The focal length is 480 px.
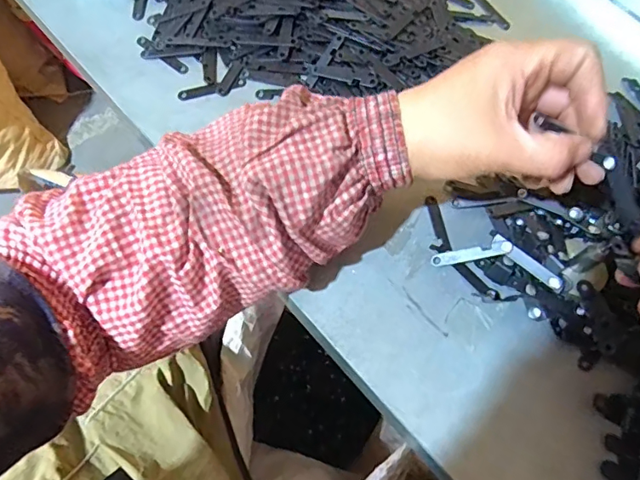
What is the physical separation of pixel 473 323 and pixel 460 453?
0.259 ft

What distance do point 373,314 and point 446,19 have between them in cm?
25.8

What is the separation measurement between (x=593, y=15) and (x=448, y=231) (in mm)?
260

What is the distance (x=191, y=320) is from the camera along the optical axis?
0.939ft

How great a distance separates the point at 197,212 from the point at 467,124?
0.493 ft

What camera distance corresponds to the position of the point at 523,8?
427 mm

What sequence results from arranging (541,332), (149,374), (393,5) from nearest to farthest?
(541,332), (393,5), (149,374)

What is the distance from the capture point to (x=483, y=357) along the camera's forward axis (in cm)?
30.6

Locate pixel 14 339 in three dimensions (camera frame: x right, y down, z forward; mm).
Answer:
(-140, 46, 226)

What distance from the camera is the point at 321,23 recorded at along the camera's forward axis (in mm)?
388

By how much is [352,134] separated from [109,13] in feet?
0.908

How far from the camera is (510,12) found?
1.392 ft

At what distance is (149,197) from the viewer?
0.875 ft

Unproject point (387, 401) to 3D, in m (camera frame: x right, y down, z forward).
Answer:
(0.041, 0.098, 0.293)

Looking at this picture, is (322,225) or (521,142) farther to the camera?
(322,225)

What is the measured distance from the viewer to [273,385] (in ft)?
3.091

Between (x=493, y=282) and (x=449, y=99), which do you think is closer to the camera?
(x=449, y=99)

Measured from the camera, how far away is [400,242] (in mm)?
334

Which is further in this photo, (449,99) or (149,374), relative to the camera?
(149,374)

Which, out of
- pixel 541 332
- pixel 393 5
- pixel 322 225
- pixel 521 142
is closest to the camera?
pixel 521 142

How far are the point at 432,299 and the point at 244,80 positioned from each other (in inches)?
8.73

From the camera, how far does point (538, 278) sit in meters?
0.308

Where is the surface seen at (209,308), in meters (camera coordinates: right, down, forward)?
(-0.063, 0.040, 0.281)
